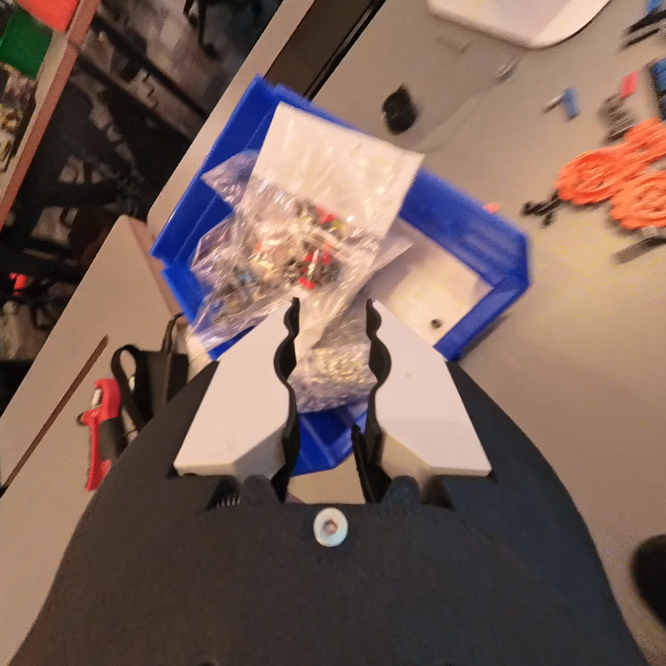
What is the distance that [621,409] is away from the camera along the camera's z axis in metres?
0.192

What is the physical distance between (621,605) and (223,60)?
250.8 centimetres

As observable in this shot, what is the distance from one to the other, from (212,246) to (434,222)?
196 mm

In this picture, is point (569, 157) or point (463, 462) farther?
point (569, 157)

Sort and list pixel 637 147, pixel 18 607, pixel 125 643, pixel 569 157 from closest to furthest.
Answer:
pixel 125 643
pixel 637 147
pixel 569 157
pixel 18 607

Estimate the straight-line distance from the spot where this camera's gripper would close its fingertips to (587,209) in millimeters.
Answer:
219

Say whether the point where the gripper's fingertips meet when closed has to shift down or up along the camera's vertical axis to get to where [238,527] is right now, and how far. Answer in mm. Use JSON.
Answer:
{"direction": "down", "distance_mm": 50}

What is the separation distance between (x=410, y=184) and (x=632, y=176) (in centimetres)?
16.6

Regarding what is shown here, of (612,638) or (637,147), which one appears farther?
(637,147)

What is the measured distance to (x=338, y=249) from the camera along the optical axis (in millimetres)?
201

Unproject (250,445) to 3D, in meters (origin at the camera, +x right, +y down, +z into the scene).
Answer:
(-0.020, 0.027, 0.066)

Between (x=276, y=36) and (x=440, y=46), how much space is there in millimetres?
262

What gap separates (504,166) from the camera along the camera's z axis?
0.801 feet

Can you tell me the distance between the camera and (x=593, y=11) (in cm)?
22.3

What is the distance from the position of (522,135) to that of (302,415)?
0.309 meters

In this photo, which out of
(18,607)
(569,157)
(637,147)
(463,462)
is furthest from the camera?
(18,607)

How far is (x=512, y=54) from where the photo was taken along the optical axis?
0.251 meters

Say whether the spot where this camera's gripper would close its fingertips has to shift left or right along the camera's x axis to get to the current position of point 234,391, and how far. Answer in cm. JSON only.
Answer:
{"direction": "left", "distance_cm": 2.9}

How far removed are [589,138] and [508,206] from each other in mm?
70

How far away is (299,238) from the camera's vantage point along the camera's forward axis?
21.0 centimetres

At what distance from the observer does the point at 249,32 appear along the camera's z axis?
5.225ft

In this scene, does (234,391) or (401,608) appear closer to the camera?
(401,608)

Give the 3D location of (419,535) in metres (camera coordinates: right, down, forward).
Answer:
(0.015, 0.035, 0.048)

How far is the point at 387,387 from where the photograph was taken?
0.083 meters

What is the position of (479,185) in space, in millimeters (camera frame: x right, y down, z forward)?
(132, -134, 253)

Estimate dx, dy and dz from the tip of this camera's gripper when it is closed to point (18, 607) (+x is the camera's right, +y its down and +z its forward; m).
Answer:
(-0.597, 0.536, 0.378)

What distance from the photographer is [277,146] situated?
0.214 meters
